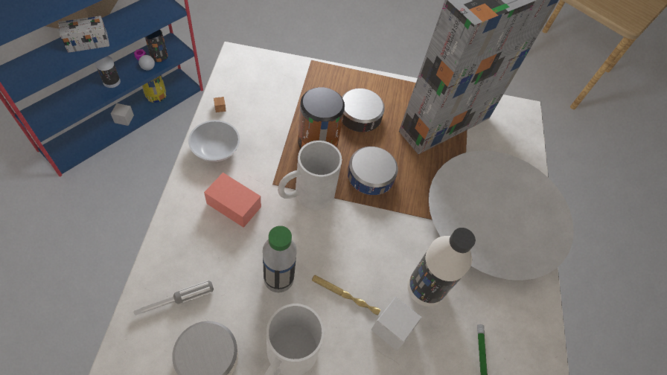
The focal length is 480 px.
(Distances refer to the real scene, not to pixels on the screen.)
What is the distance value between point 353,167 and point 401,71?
64.25 inches

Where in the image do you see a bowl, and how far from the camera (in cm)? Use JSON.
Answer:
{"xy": [214, 140], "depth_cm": 86.5}

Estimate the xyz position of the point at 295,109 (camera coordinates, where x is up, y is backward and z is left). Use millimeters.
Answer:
(149, -926, 72)

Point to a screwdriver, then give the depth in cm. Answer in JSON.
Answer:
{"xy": [181, 296], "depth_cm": 69.9}

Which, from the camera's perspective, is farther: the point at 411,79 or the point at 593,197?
the point at 593,197

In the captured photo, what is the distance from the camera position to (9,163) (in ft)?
6.078

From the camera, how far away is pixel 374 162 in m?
0.837

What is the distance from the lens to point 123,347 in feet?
2.202

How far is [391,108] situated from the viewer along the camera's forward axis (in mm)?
954

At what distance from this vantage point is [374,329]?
0.711 m

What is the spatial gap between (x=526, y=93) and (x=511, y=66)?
1.670m

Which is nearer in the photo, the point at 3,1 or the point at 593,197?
the point at 3,1

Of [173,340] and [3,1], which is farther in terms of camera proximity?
[3,1]

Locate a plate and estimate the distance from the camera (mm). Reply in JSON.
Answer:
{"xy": [503, 213], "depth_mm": 847}

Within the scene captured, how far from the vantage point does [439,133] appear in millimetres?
879

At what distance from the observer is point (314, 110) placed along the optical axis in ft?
2.580

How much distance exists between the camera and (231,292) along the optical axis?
2.387 ft

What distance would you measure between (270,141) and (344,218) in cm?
20.1

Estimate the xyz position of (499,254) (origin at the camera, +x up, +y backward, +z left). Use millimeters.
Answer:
(-111, -802, -275)

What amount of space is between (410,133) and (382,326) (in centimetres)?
37.0

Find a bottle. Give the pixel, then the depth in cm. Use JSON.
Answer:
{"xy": [279, 260], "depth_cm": 64.1}
